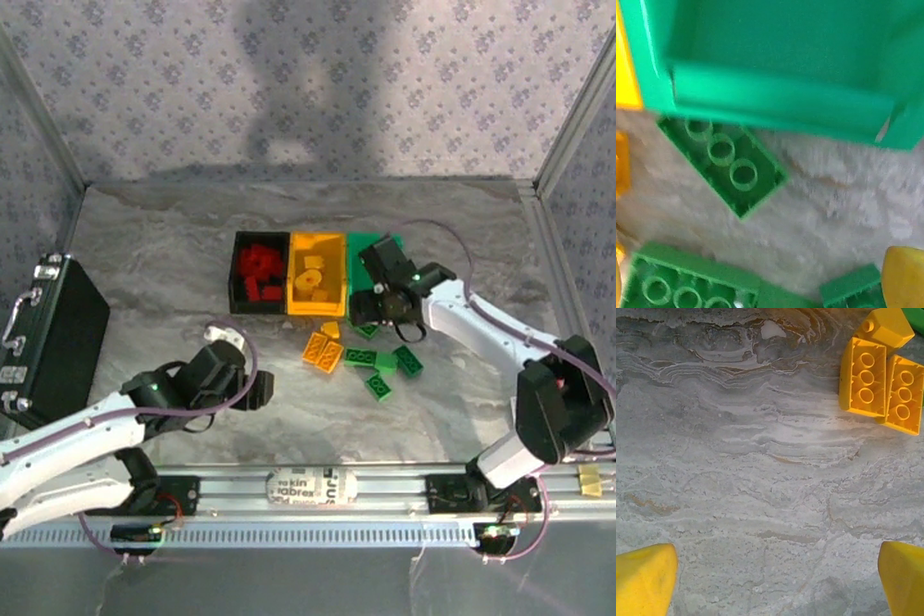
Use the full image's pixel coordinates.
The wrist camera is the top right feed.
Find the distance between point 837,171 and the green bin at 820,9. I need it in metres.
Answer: 0.084
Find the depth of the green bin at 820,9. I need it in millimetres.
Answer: 183
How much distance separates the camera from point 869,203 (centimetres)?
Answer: 19.5
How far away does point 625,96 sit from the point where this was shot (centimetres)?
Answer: 15.2
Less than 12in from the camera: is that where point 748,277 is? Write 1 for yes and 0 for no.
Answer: 1
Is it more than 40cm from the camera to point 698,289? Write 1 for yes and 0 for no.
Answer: 0
